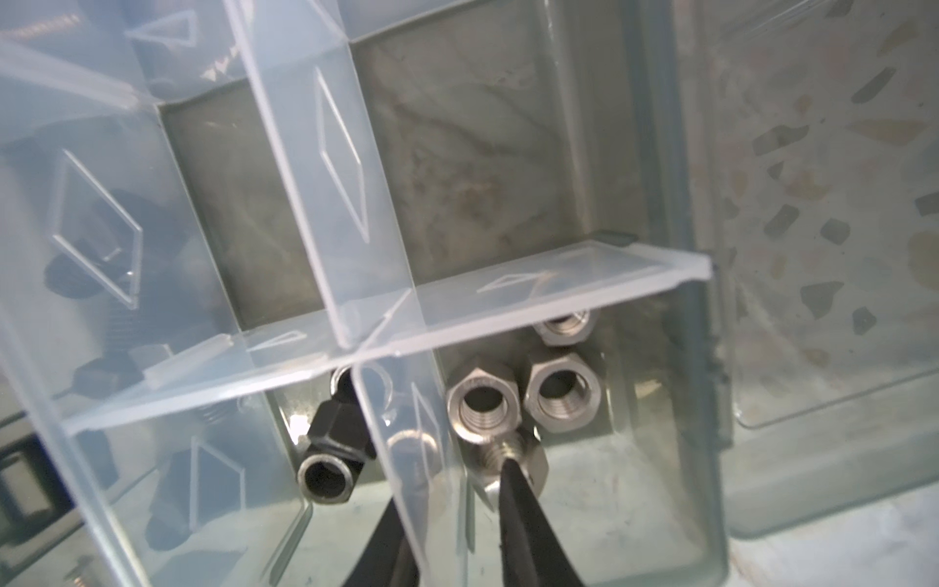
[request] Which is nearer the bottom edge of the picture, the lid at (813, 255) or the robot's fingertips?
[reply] the robot's fingertips
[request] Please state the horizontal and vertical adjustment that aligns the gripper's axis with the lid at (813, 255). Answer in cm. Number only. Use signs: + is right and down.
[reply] 11.5, -4.9
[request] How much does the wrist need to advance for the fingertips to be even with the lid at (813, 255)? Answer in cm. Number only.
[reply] 3.7
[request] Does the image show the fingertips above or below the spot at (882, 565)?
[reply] above
